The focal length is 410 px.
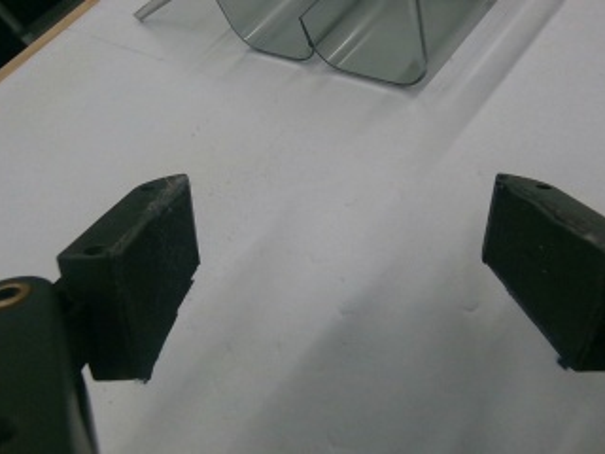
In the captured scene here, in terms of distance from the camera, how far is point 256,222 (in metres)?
0.159

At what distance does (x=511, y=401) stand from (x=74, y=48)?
1.184 feet

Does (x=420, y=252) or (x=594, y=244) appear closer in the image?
(x=594, y=244)

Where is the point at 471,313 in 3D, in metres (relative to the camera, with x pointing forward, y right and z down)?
(0.112, 0.047, 0.024)

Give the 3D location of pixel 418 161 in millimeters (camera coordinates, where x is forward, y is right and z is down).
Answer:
(146, 42, -23)

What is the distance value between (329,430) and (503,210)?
0.073 metres

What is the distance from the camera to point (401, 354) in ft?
0.372

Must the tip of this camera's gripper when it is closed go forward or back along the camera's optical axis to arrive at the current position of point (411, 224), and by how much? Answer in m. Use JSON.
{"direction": "forward", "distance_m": 0.027}

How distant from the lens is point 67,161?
23.3cm

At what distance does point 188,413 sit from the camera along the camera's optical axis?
0.420 ft

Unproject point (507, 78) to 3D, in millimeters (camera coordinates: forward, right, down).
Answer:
(152, 78, -56)

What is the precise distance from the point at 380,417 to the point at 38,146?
25.1 centimetres

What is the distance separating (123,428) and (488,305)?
119mm

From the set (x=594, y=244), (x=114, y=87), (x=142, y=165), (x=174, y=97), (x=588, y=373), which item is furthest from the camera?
(x=114, y=87)

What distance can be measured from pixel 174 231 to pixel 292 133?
0.310ft

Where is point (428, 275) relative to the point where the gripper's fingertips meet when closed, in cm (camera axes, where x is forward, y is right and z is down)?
(1.5, 2.9, 1.9)

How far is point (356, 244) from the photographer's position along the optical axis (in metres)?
0.138

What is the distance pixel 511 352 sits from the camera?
103 mm

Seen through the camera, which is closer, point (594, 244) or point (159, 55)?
point (594, 244)

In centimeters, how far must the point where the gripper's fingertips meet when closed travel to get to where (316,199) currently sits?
4.7

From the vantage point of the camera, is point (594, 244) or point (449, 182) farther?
point (449, 182)

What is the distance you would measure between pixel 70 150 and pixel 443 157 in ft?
0.673

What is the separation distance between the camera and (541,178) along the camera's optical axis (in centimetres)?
12.5

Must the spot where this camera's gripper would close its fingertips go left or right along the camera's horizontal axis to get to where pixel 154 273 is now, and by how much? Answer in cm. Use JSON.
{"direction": "left", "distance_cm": 4.0}

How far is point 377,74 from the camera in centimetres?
17.7

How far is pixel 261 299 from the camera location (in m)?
0.140

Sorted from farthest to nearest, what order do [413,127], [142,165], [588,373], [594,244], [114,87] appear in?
[114,87], [142,165], [413,127], [588,373], [594,244]
